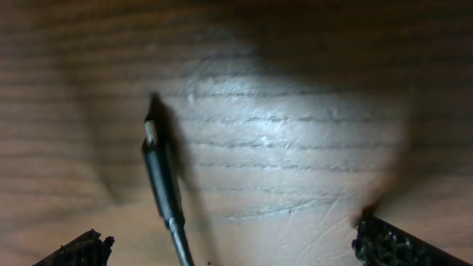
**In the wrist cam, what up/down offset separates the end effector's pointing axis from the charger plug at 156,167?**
Up 38 millimetres

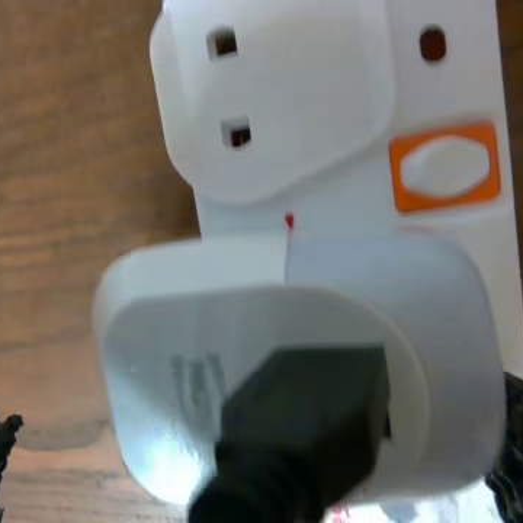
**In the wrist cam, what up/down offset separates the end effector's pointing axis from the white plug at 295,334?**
Up 32 millimetres

